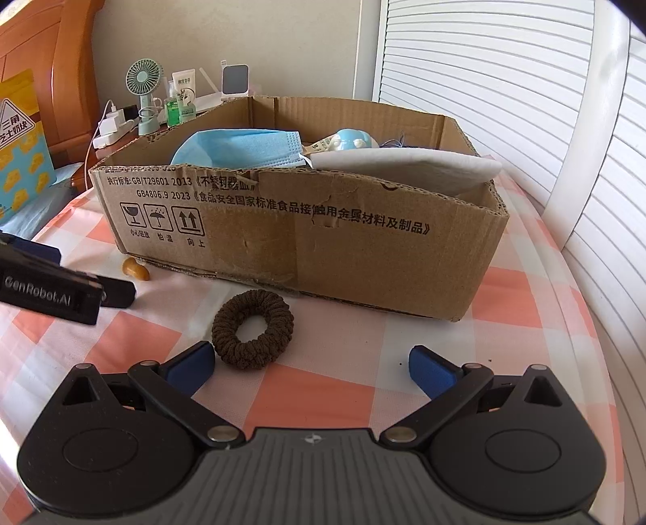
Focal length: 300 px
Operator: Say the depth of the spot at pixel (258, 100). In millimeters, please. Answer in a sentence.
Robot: Relative to the camera, the spot at pixel (258, 100) sits at a depth of 327 mm.
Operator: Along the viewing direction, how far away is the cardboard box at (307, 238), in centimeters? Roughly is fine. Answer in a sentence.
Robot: In this image, the depth of the cardboard box at (307, 238) is roughly 15 cm.
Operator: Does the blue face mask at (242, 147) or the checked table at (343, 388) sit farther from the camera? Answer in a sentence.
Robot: Between the blue face mask at (242, 147) and the checked table at (343, 388), the one lying at greater depth is the blue face mask.
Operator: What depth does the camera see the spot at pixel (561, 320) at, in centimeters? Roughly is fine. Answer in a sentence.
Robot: The spot at pixel (561, 320) lies at roughly 16 cm from the camera.
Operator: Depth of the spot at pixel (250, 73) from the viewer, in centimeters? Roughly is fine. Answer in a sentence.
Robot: The distance from the camera to the spot at pixel (250, 73) is 76 cm.
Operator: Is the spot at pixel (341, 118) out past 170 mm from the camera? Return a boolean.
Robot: True
